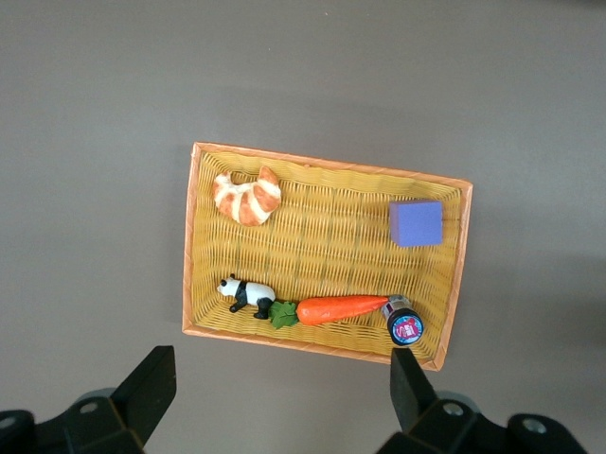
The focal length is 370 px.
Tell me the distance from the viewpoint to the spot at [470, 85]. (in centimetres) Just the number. 54.5
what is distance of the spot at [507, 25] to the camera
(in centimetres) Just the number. 53.2
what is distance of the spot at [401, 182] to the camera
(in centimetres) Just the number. 52.0
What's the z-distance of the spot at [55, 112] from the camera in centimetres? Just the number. 57.1
